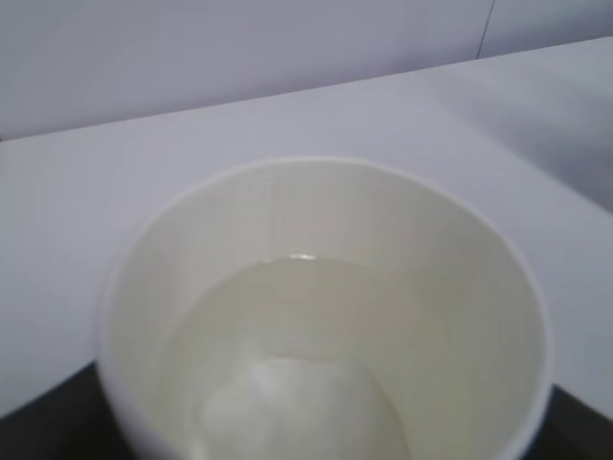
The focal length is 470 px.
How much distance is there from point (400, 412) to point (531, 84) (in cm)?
31.8

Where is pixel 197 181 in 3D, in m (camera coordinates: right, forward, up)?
(-0.057, 0.248, 0.017)

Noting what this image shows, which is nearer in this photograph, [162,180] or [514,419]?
[514,419]

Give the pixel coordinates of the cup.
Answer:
(317, 240)

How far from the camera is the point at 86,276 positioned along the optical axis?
191mm

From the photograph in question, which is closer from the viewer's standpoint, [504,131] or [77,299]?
[77,299]

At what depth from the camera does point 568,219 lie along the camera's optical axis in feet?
0.791

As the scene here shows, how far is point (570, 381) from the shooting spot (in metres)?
0.166

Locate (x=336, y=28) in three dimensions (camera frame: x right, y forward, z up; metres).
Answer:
(0.021, 0.339, 0.133)

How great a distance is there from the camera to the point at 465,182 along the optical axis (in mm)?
263

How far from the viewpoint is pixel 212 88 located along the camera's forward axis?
1.045 ft

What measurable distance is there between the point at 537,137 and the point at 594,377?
184 mm

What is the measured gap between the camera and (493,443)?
3.71 inches

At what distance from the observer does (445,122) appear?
318 mm

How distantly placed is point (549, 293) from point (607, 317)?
0.073 feet

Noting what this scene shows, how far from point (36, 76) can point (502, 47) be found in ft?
1.229

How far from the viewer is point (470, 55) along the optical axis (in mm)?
416

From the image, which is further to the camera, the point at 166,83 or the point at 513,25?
the point at 513,25
